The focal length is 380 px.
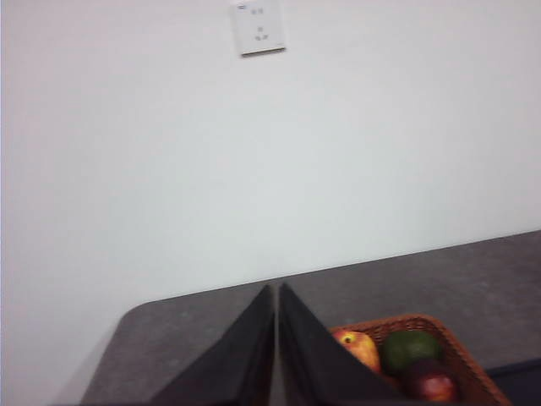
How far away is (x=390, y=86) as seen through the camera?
0.77 metres

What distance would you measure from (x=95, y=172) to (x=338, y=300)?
52.3 centimetres

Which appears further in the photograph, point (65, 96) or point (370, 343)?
point (65, 96)

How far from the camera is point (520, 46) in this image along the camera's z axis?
779mm

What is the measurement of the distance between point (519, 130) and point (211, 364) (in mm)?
941

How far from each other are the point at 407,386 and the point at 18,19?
32.19 inches

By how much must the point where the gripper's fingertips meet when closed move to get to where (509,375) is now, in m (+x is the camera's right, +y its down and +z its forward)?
(0.302, 0.196, 0.379)

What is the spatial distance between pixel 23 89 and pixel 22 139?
9.1 cm

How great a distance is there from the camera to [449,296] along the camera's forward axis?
696 millimetres

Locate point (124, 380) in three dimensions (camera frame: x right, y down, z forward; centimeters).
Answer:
(-23.8, 27.6, 60.3)

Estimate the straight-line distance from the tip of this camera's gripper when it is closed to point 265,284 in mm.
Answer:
712

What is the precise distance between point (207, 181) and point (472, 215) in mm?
590

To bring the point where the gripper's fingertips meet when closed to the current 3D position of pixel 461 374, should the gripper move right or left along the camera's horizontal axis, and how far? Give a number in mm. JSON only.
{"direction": "right", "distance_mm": 218}

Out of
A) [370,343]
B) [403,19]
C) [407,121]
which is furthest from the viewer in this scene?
[407,121]

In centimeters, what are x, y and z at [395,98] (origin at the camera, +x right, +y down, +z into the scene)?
(23.7, -21.1, 77.3)

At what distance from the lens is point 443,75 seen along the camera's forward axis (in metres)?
0.77

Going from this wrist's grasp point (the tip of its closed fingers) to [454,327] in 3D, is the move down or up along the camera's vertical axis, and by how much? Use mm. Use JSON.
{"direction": "down", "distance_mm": 168}

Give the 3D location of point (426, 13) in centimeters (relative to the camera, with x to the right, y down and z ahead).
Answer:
(28.6, -36.3, 73.9)

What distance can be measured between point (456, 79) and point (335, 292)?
1.617 feet

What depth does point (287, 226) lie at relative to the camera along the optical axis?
812 millimetres

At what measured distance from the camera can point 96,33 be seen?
2.204 ft

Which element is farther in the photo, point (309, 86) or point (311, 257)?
point (311, 257)

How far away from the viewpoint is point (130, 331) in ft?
2.39

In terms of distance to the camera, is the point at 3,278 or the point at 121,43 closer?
the point at 121,43

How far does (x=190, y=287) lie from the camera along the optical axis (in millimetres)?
819

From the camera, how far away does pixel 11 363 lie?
2.634 feet

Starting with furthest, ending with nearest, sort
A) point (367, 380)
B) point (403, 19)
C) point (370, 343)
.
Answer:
point (403, 19), point (370, 343), point (367, 380)
